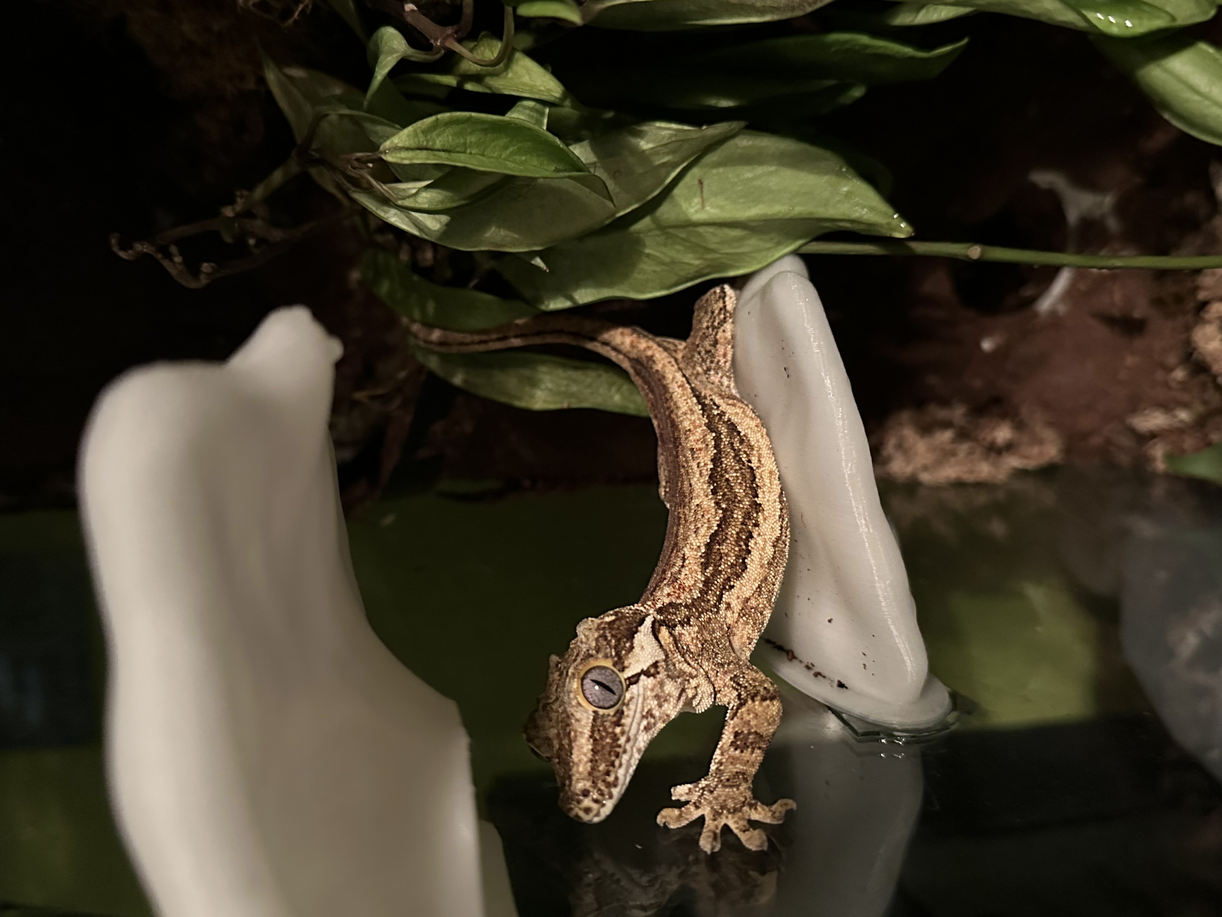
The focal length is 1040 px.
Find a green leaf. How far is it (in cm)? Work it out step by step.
Pixel: (710, 223)
Endpoints: (516, 285), (860, 179)
Apparent size = sqrt((860 - 516)^2 + (285 - 179)^2) = 360 px
Actual size ≈ 6.5 cm
Distance = focal length * actual size / apparent size = 1040 * 6.5 / 360 = 18.8 cm
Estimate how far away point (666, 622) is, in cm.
19.1
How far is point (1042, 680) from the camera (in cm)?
21.7
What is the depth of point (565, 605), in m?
0.221
